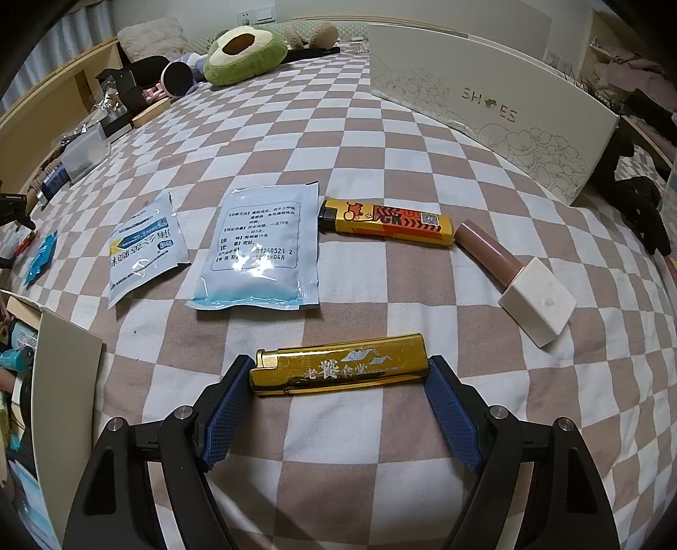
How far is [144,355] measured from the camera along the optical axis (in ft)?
0.366

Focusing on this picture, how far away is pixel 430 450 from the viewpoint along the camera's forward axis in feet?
0.295

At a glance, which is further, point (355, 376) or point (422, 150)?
point (422, 150)

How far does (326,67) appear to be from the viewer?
37.6cm

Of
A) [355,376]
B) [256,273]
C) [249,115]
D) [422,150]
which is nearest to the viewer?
[355,376]

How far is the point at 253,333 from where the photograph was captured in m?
0.119

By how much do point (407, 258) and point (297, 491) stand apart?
127 mm

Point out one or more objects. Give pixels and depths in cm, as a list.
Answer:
- white shoe box (487,97): 17.8 cm
- pink bottle (508,271): 12.5 cm
- gold lighter (339,370): 10.4 cm
- orange lighter (385,222): 14.2 cm

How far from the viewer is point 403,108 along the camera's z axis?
265 millimetres

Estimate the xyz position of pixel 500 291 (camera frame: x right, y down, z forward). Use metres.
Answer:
(0.091, 0.000, 0.130)

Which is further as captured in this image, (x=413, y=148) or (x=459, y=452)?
(x=413, y=148)

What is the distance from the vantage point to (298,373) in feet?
0.340

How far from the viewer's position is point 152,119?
0.336 m

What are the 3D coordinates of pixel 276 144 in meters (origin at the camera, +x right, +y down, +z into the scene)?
(-0.060, -0.138, 0.212)

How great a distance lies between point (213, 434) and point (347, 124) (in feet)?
0.915

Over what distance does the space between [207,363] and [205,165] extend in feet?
0.621

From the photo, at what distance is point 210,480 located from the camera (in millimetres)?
82

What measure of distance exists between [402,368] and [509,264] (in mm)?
87
